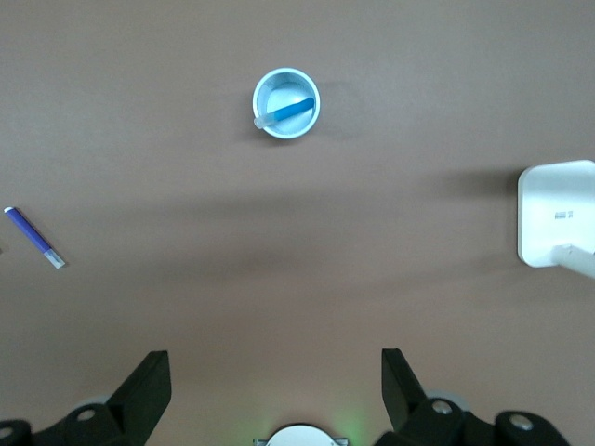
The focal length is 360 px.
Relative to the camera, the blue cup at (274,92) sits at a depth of 56.0 cm.
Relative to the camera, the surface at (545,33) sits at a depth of 53.2 cm.
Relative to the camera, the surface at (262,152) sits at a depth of 58.7 cm.
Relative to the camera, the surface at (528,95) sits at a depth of 55.2 cm.
